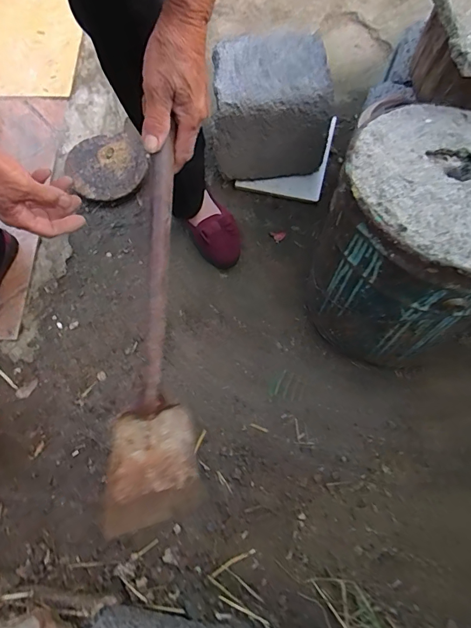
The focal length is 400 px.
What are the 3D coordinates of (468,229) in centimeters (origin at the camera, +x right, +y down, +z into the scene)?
(26.3, -9.5, 45.4)

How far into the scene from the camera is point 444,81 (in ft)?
2.08

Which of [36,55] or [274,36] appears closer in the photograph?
[274,36]

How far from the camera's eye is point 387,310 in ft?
1.84

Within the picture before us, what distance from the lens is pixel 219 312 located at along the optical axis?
0.78 meters

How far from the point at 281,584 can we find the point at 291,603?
27 millimetres

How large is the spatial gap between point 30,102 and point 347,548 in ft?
3.66

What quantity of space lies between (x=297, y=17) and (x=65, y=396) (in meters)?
1.07

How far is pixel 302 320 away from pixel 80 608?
56.7 centimetres

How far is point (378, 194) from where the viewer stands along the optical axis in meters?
0.48

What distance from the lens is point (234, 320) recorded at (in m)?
0.78

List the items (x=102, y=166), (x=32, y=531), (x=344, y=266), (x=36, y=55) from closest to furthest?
(x=344, y=266) < (x=32, y=531) < (x=102, y=166) < (x=36, y=55)

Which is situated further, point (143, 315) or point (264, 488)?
point (143, 315)

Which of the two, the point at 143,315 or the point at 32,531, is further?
the point at 143,315

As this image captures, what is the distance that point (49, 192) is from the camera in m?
0.42

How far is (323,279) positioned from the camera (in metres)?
0.65

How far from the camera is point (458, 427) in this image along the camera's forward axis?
702mm

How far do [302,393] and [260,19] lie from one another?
970 millimetres

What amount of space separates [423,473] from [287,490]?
228mm

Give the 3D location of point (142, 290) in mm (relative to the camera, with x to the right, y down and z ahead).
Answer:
(-186, -47, 803)

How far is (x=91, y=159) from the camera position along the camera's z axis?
0.88 metres

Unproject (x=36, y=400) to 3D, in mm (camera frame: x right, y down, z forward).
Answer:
(-358, 157, 723)

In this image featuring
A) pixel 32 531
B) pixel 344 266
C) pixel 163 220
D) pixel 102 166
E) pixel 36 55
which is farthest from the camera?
pixel 36 55
